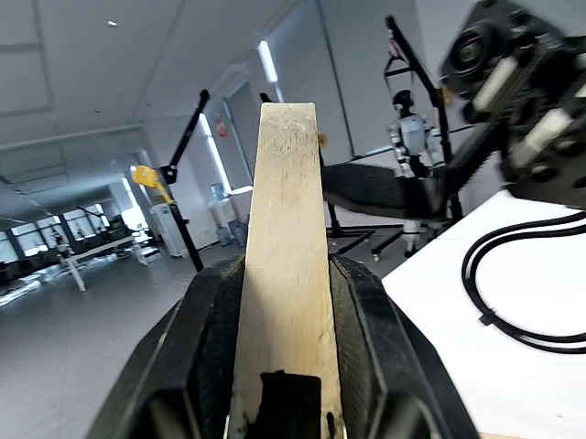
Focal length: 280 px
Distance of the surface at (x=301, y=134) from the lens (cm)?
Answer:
About 12.3 centimeters
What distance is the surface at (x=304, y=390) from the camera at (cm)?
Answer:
About 7.0 centimeters
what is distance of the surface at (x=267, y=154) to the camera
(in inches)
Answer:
About 4.6 inches
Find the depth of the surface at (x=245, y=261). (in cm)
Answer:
About 8.9 centimeters
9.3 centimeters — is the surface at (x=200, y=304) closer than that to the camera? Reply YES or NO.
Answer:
YES
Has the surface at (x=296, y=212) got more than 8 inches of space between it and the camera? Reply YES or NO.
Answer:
NO
